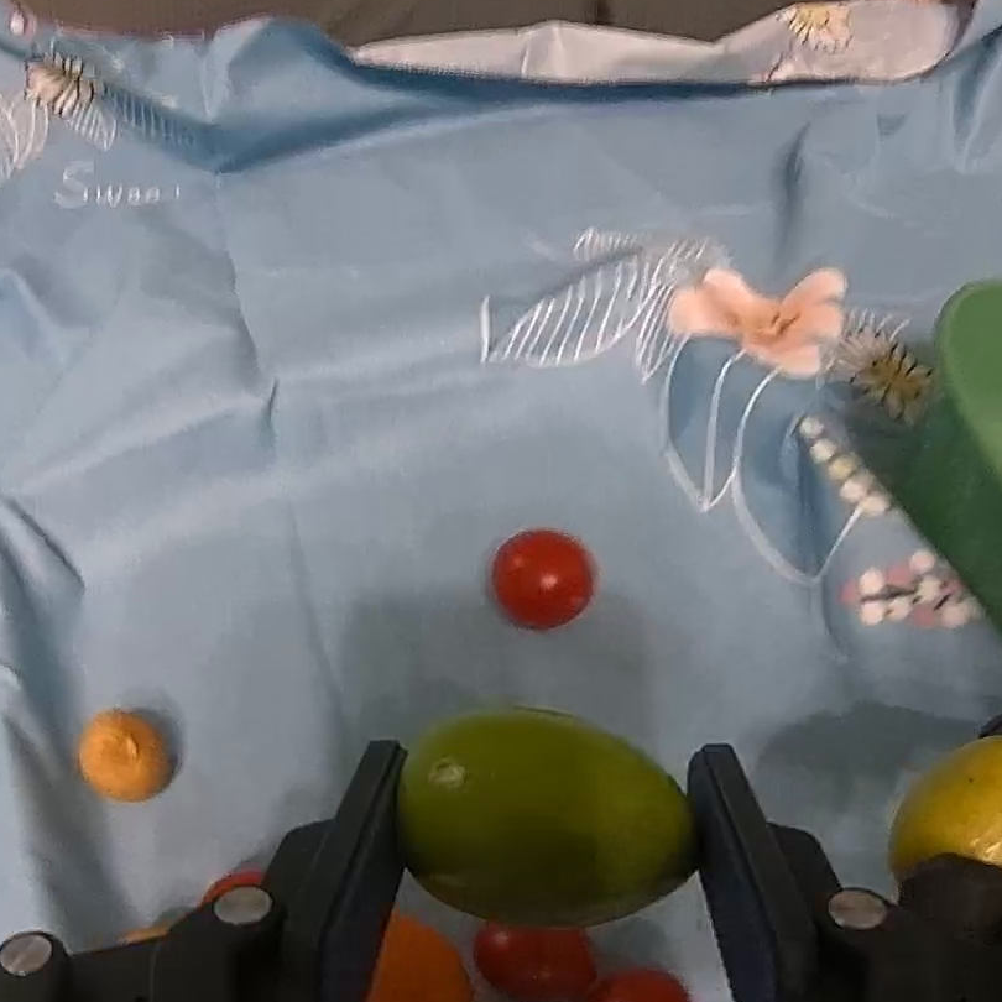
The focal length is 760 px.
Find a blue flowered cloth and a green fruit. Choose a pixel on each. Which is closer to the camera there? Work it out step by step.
Blue flowered cloth: at (170, 380), depth: about 25.0 cm
Green fruit: at (533, 815), depth: about 9.7 cm
Compare the depths: 9.7 < 25.0
Closer: green fruit
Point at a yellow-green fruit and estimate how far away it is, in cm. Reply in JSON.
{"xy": [1001, 799], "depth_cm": 11.2}
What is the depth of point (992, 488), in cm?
19.3
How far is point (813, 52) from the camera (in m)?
0.48
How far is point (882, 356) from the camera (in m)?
0.34
